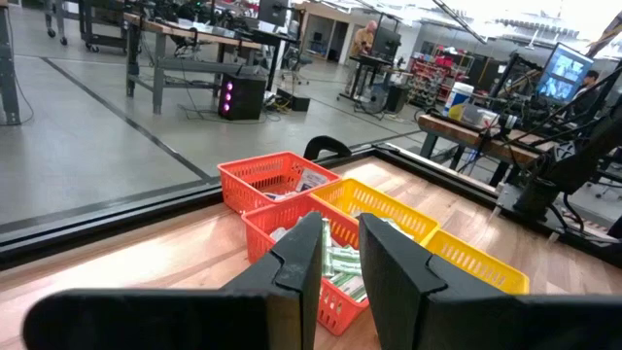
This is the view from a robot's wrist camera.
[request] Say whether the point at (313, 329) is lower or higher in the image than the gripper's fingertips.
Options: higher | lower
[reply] lower
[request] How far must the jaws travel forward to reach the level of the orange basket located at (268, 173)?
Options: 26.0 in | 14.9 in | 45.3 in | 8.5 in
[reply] 14.9 in
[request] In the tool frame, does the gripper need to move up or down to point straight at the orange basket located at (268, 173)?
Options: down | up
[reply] down
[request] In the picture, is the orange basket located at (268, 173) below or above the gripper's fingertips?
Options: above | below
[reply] above
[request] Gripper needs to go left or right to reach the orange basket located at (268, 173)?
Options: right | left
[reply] left
